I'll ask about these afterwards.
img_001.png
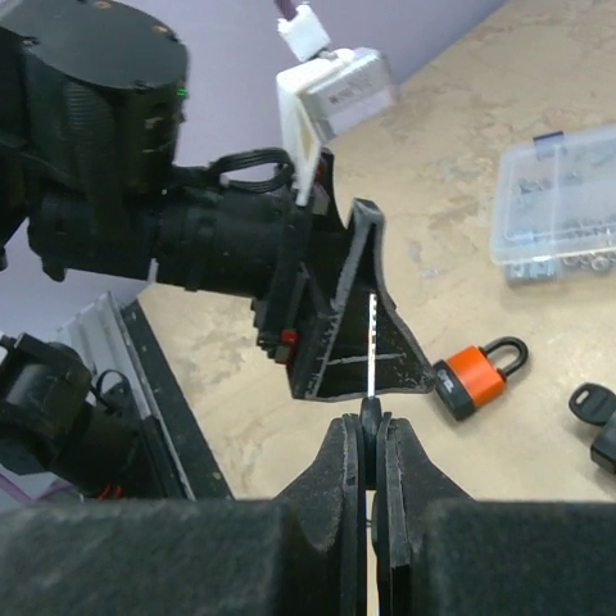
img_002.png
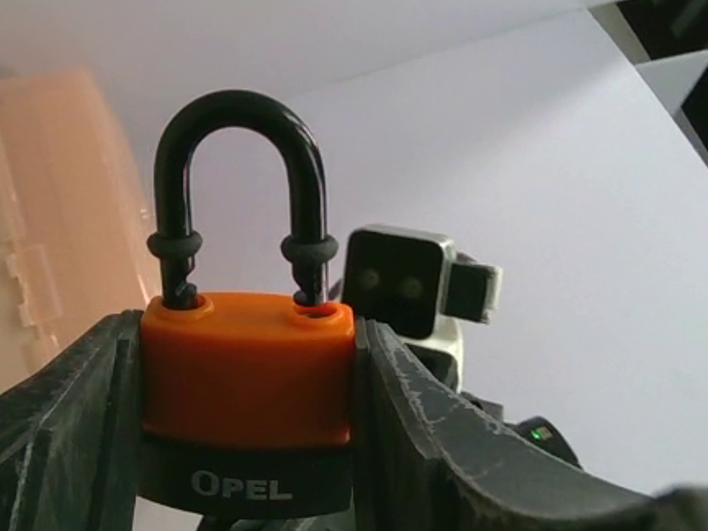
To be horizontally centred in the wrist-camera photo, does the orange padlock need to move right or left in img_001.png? left
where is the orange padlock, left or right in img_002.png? left
